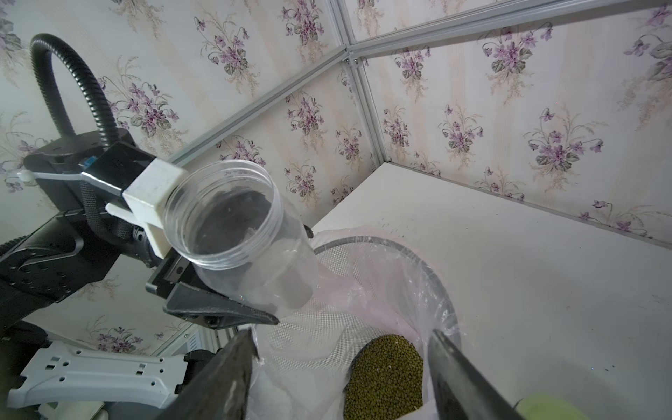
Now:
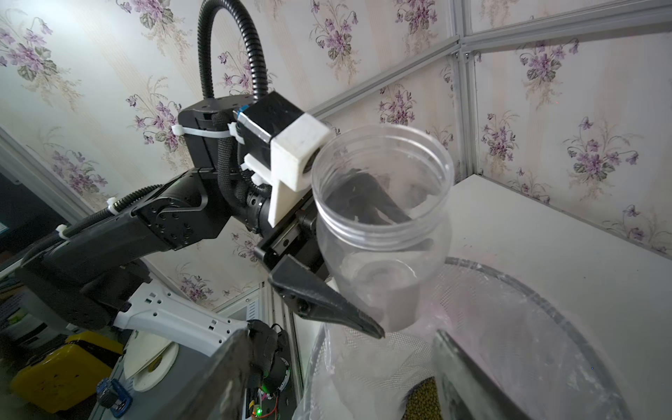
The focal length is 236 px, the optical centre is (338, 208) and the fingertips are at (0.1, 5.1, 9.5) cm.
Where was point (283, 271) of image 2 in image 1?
[177, 298]
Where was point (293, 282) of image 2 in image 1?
[188, 305]
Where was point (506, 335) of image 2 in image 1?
[401, 286]
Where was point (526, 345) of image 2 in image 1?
[408, 288]
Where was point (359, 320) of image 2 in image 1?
[255, 317]
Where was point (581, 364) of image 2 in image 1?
[429, 288]
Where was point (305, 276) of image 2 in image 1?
[199, 296]
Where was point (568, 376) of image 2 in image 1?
[424, 299]
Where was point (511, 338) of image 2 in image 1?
[403, 287]
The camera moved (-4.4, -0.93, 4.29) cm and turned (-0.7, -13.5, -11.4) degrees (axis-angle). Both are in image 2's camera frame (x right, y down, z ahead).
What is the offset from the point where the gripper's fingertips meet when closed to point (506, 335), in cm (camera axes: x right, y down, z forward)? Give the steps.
In image 1: (401, 286)
Lens distortion: small
Corrected for the turn = (401, 286) rotated by (0.7, 13.5, 11.4) degrees = (446, 307)
Disparity in x = 446 - 506 = -60 px
Pixels from centre = 446 - 338 = 108 px
Depth = (focal length * move right - pixels from centre * move ahead) / disparity = (236 * (-4.4) - 108 * 4.29) / (-60) = (-1038.4 - 463.32) / (-60) = -1501.72 / (-60) = 25.0 cm
Right of the camera ≈ 17.8 cm
Down from the camera ≈ 12.6 cm
Offset = (right, down, depth) - fingertips = (17.8, 12.6, 25.0) - (0.1, 5.1, 9.5) = (17.7, 7.5, 15.5) cm
Would closing now pinch that exact spot? no
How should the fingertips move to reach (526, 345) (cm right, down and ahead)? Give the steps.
In image 1: (408, 288)
Lens distortion: small
Corrected for the turn = (408, 288) rotated by (0.7, 13.5, 11.4) degrees = (454, 312)
Disparity in x = 454 - 526 = -72 px
Pixels from centre = 454 - 338 = 116 px
Depth = (focal length * move right - pixels from centre * move ahead) / disparity = (236 * (-4.4) - 116 * 4.29) / (-72) = (-1038.4 - 497.64) / (-72) = -1536.04 / (-72) = 21.3 cm
Right of the camera ≈ 17.0 cm
Down from the camera ≈ 11.5 cm
Offset = (right, down, depth) - fingertips = (17.0, 11.5, 21.3) - (0.1, 5.1, 9.5) = (16.9, 6.4, 11.8) cm
Would closing now pinch that exact spot? no
